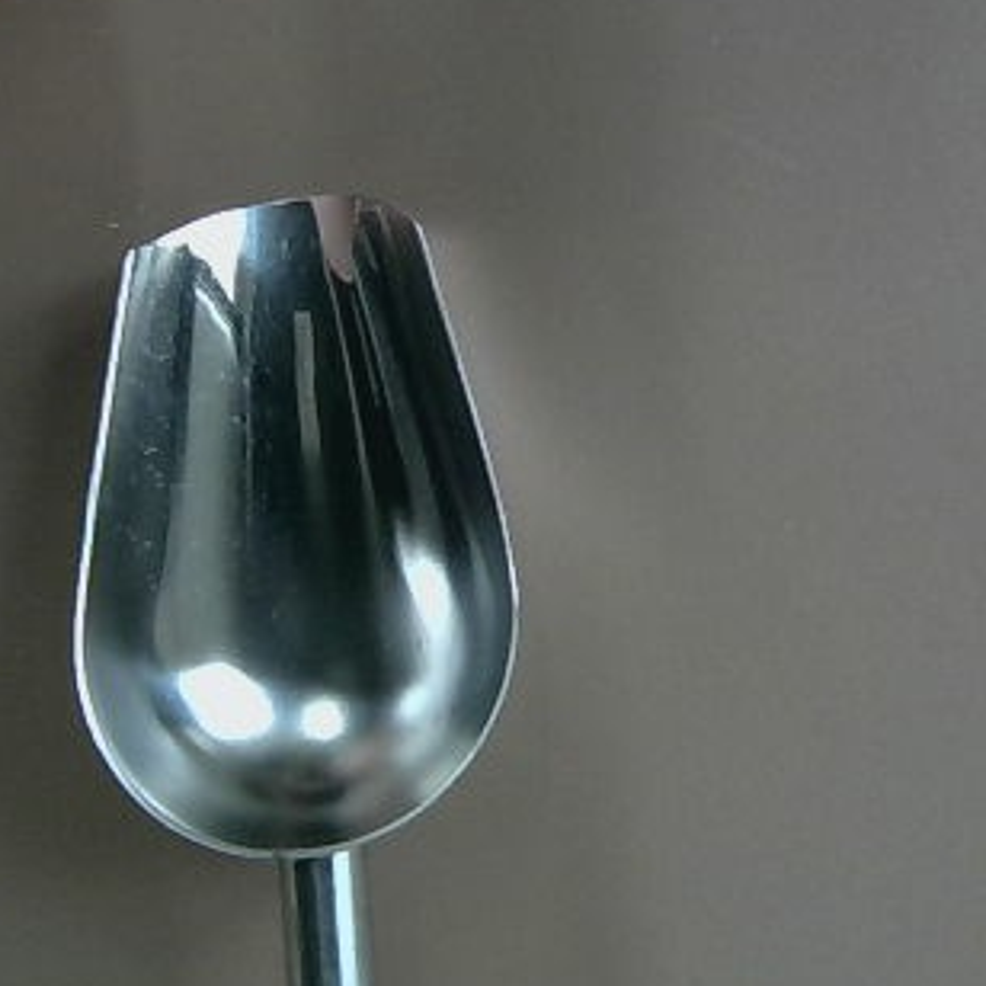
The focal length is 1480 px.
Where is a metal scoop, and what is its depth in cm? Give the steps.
Location: (299, 574)
Endpoints: (81, 689), (501, 689)
Size in the image = 501 - 81 = 420 px
Real size ≈ 9.2 cm
Depth = focal length × real size / size in the image = 1480 × 9.2 / 420 = 32.4 cm
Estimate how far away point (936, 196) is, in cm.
34.1
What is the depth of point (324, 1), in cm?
35.4
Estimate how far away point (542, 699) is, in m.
0.35
